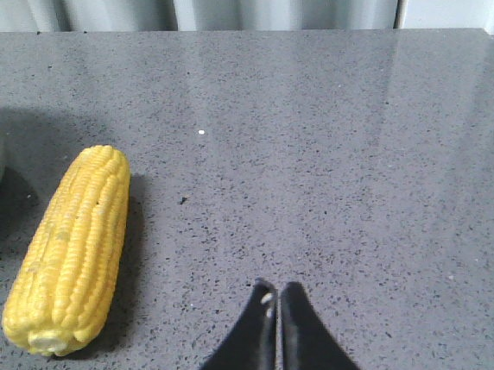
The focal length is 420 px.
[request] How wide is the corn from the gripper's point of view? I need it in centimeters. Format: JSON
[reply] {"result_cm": 5.0}
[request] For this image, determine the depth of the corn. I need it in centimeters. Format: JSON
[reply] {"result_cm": 21.4}
